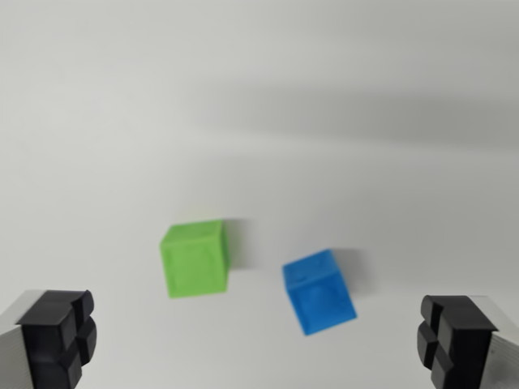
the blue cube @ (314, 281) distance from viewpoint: 38.4cm
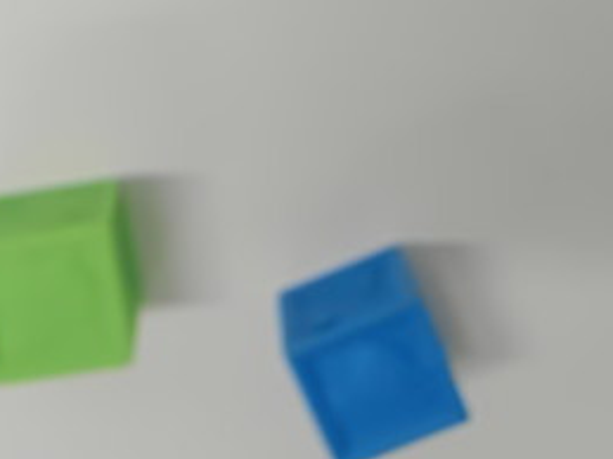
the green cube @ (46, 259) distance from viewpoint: 42.2cm
